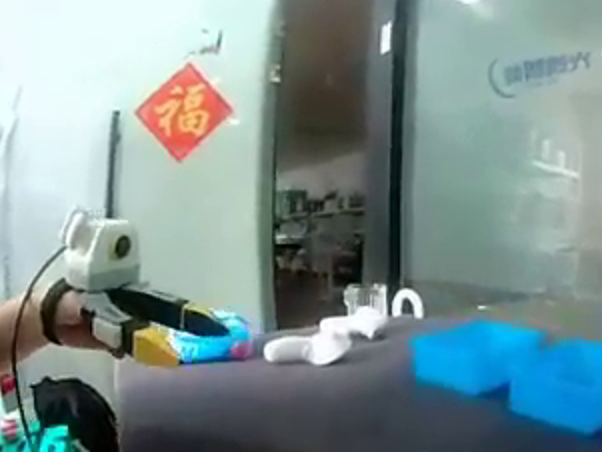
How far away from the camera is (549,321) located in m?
0.662

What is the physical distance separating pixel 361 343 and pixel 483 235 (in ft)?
1.126

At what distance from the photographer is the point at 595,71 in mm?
576

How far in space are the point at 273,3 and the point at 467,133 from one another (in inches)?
58.47

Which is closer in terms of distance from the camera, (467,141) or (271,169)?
(467,141)

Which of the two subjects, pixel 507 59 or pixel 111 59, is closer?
pixel 507 59

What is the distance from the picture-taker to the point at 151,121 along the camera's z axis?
176.8 centimetres

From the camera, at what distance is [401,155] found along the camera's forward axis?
1049mm

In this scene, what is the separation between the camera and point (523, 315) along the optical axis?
0.717 meters

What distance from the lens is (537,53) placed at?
688 mm

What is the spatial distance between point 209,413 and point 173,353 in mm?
164

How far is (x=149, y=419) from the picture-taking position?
0.438 meters

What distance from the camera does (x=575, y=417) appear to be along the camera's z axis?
0.316m

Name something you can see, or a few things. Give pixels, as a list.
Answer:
- blue bins (585, 387)

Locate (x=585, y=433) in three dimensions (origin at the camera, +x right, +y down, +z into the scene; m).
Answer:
(0.264, 0.199, 0.304)

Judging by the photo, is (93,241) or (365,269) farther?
(365,269)

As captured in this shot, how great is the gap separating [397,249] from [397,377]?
53.4 cm

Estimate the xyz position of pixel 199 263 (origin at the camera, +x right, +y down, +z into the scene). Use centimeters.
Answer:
(-45.6, 14.7, 183.7)
